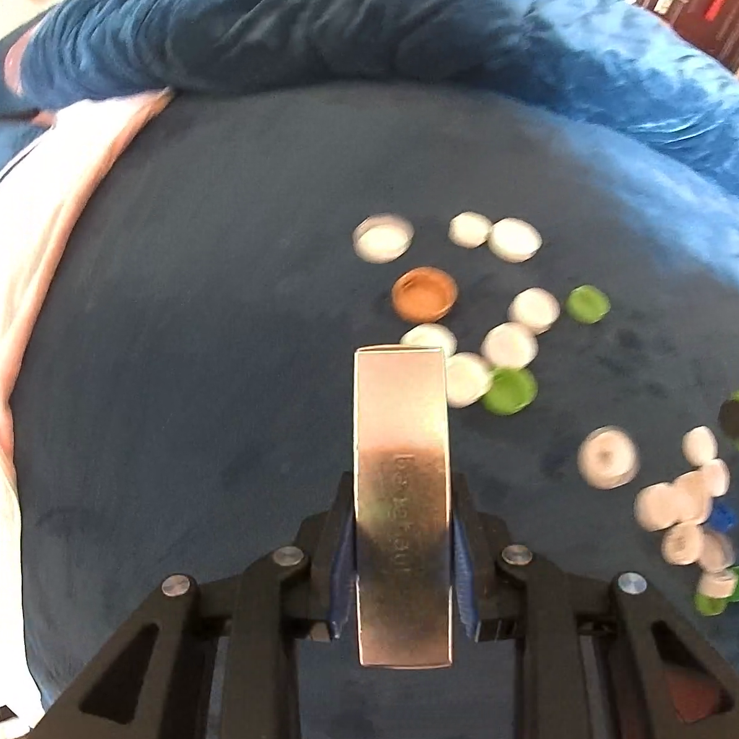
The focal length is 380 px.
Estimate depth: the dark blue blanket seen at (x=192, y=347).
0.226 m
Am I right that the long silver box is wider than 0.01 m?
yes
